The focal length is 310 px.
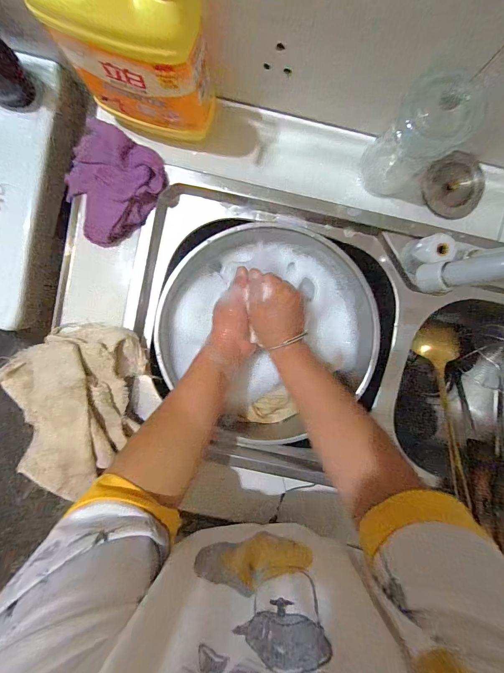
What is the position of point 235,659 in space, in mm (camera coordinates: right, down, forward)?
(-10, 195, 189)

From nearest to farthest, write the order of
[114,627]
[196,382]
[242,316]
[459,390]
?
[114,627] < [196,382] < [242,316] < [459,390]

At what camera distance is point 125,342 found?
429 mm

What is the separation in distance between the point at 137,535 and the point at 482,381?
0.57 m

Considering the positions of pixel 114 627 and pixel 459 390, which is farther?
pixel 459 390

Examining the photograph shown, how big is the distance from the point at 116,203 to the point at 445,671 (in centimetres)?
51.6

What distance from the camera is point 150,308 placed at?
0.46 meters

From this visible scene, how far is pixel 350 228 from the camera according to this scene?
45.1 centimetres

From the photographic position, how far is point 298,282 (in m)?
0.52

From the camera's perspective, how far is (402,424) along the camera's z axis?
61.3 centimetres

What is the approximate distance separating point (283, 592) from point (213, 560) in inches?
2.73

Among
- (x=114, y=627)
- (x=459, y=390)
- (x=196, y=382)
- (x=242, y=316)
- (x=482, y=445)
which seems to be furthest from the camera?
(x=459, y=390)

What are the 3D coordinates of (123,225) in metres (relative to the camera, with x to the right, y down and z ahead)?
(-0.172, -0.148, 0.417)

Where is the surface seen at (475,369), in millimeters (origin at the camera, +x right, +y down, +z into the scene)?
(393, 58, 546)

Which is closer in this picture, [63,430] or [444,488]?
[63,430]

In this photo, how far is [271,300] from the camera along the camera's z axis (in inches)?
15.91

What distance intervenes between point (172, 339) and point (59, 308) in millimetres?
165

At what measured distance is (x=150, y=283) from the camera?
0.46m

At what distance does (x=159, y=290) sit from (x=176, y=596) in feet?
1.17

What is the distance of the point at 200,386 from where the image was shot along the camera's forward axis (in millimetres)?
377

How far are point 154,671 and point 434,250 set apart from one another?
445 millimetres

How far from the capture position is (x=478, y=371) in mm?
542

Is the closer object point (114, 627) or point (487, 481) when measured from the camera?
point (114, 627)
